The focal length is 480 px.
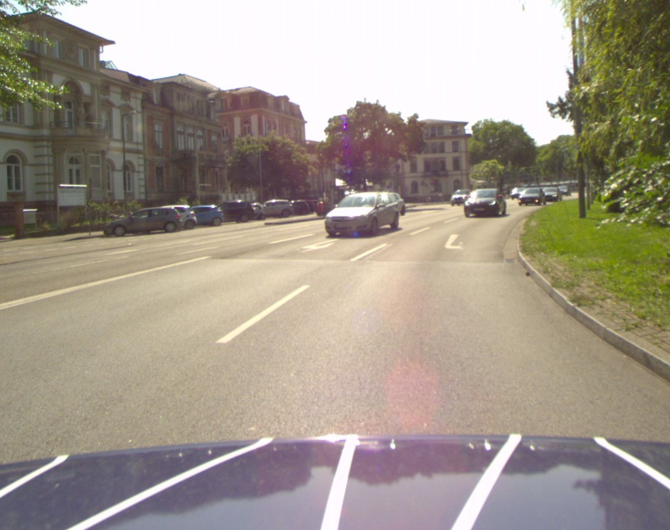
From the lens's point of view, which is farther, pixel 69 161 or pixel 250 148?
pixel 250 148

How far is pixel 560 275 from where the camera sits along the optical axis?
794 centimetres

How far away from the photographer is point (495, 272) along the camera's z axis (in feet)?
30.7

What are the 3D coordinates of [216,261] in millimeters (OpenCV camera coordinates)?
(-2943, -134, 12302)

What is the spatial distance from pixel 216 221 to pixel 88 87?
49.8 ft

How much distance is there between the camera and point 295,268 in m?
10.6

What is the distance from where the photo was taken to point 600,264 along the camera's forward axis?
8509mm

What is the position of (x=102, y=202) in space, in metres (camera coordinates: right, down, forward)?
(-16.60, -4.60, 34.82)

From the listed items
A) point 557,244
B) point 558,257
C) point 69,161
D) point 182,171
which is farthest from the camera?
point 182,171

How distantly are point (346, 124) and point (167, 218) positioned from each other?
64.6ft

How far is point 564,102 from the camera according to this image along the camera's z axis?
2057 cm

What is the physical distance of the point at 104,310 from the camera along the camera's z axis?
7.69 meters

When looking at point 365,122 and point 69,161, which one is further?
point 365,122

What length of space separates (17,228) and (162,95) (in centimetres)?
2446

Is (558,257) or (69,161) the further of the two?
(69,161)

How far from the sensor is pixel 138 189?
140ft

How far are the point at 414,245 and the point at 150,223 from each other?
17779mm

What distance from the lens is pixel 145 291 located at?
8.94 meters

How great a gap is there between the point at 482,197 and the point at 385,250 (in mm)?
16201

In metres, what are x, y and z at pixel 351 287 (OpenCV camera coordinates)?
(0.31, 0.35, 8.59)

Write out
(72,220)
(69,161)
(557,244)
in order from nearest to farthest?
(557,244) → (72,220) → (69,161)

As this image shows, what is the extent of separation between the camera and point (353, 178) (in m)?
43.7

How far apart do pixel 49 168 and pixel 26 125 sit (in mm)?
3140
